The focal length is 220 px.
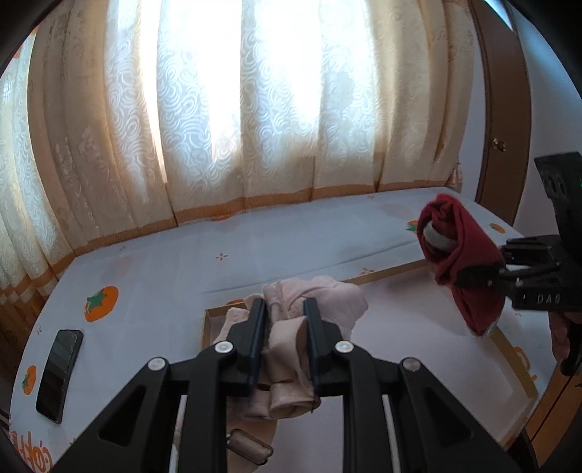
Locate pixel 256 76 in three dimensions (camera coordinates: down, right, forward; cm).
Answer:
(-31.3, -5.0, 31.4)

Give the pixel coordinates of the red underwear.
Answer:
[462,262]

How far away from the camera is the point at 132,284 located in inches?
12.00

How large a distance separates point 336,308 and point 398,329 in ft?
0.512

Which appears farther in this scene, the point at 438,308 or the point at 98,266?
the point at 98,266

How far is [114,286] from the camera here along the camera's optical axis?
0.302m

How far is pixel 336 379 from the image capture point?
66mm

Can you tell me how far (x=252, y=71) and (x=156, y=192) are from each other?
1.030 feet

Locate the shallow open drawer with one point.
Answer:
(517, 368)

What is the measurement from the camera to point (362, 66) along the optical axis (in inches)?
13.11

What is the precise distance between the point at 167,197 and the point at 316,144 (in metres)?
0.342

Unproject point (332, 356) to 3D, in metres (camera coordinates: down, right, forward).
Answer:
(0.040, 0.018, 0.074)

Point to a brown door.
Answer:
(502, 109)

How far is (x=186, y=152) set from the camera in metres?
0.381

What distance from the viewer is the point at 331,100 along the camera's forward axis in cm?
36.8

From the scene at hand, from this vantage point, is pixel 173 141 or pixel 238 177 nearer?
pixel 173 141

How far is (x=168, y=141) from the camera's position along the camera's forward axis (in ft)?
1.164

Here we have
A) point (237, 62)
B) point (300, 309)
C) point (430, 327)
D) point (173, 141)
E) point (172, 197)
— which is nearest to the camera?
point (300, 309)

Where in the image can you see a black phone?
[60, 368]

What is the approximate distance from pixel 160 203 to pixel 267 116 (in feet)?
0.959

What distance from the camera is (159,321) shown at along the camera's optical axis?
24.4 cm
